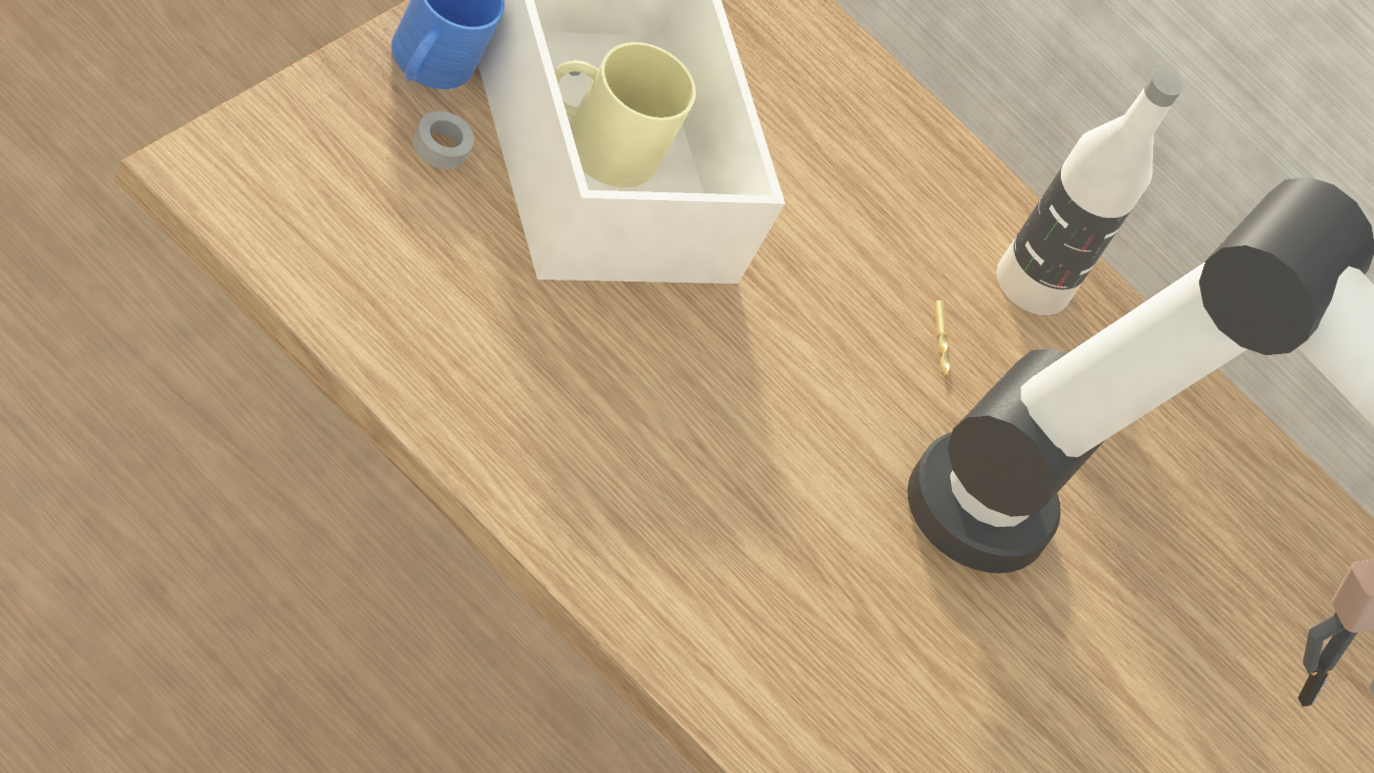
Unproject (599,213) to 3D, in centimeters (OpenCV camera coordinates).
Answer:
(-7.8, -15.4, 425.4)

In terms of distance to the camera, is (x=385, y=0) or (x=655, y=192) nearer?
(x=655, y=192)

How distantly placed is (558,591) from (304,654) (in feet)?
2.84

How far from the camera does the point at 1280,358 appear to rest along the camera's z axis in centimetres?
487.0

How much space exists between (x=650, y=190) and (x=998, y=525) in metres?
0.46

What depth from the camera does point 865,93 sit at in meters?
4.61

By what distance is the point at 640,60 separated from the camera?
440.9cm

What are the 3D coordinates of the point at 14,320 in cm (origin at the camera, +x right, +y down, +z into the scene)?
(-70.9, -7.0, 504.7)

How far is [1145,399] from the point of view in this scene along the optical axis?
4104 mm

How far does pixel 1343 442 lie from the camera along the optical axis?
486.5 cm

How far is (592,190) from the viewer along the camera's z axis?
4237 mm

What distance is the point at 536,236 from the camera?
170.03 inches

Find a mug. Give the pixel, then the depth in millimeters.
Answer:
(444, 39), 4361 millimeters

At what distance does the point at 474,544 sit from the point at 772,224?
43.1 cm

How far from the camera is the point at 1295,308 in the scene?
154.39 inches

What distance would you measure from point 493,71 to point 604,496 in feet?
1.51
